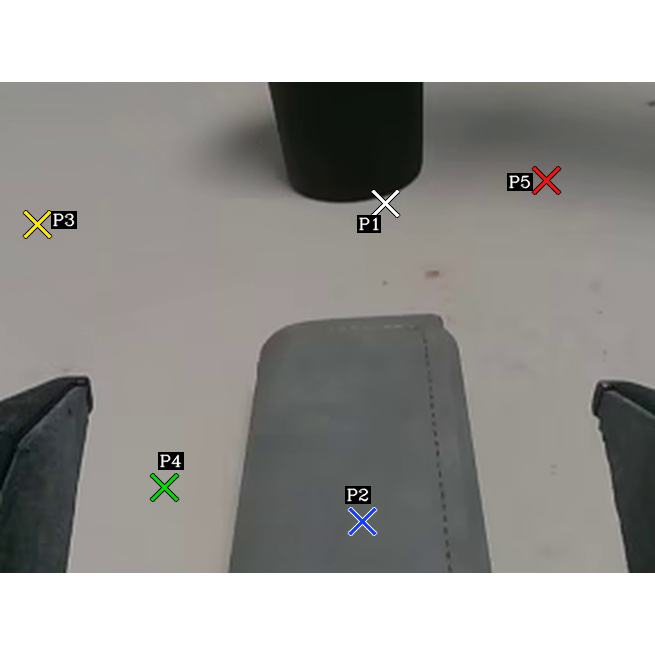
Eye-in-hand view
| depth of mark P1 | 37cm |
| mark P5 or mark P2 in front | Mark P2 |
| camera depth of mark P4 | 25cm |
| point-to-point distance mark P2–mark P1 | 20cm |
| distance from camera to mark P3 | 39cm |
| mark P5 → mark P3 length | 22cm |
